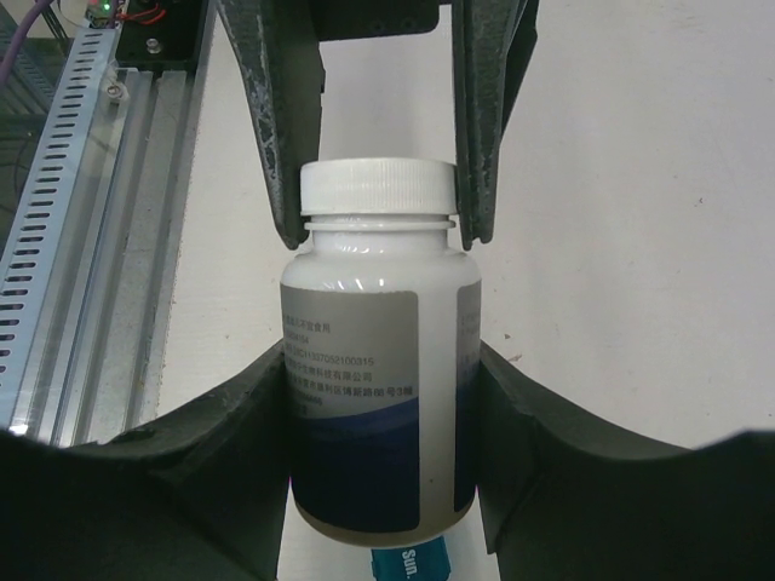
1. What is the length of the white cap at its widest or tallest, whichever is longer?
about 3.5 cm
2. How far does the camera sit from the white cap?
about 10.0 cm
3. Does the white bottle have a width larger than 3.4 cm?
yes
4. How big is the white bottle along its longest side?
about 8.6 cm
